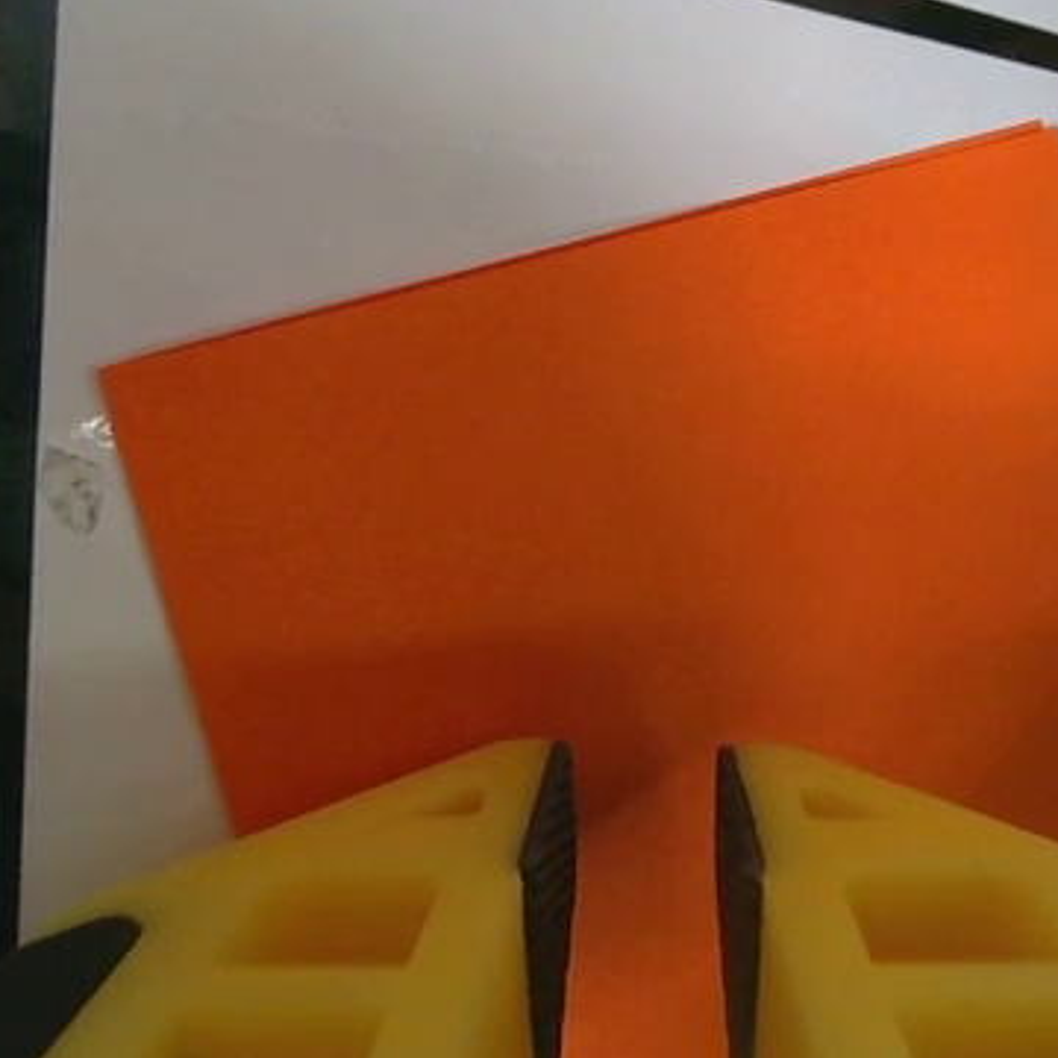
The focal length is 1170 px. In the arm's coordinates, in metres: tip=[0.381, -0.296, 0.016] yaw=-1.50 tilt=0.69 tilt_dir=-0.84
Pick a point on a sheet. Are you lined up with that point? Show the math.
Sheet: pixel (636, 483)
Spot straight below the gripper: (611, 772)
Error right in the picture ≈ 0.002 m
Error up in the picture ≈ 0.025 m
Picture right, in the arm's axes = (cos(yaw), sin(yaw)) = (cos(-1.50), sin(-1.50)) = (0.071, -0.997)
Picture up, in the arm's axes = (-sin(yaw), cos(yaw)) = (0.997, 0.071)
Move = error right × picture right + error up × picture up = 0.002 × (0.071, -0.997) + 0.025 × (0.997, 0.071) = (0.025, 0.000) m
Goal = tip + move = (0.381, -0.296) + (0.025, 0.000) = (0.406, -0.296) m
Length of the move = √(0.025² + 0.000²) = 0.025 m
Lined up (within 0.02 m)? 0.025 ≥ 0.02, so no
